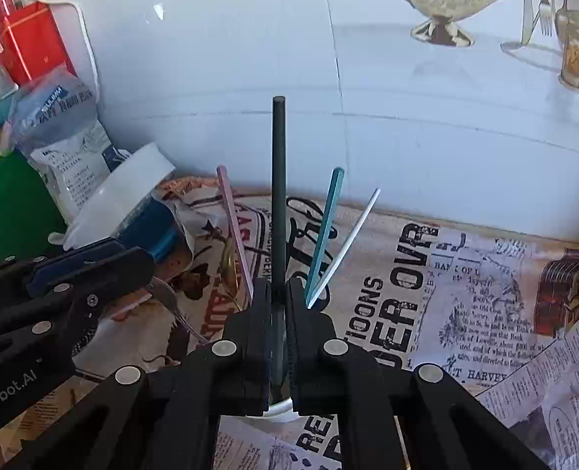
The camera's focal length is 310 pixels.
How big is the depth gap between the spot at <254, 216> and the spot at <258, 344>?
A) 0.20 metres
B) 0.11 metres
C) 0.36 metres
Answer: C
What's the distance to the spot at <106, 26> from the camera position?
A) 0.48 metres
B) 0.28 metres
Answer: B
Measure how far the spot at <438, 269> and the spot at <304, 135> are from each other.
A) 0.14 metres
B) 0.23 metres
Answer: B
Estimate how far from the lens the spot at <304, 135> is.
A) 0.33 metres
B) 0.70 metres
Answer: A
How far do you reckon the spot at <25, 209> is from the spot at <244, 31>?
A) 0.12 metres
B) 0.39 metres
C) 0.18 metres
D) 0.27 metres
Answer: B
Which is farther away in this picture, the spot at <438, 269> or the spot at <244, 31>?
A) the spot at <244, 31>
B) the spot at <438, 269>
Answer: B
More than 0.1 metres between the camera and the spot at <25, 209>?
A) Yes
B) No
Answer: A
